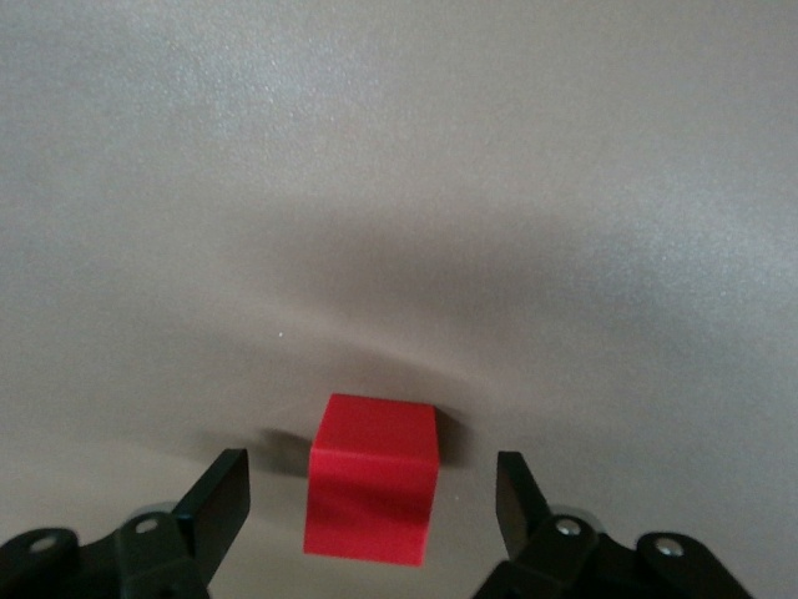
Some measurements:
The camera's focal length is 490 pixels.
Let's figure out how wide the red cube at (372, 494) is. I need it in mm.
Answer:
About 33 mm.
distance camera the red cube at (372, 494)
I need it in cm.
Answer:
About 12.6 cm.
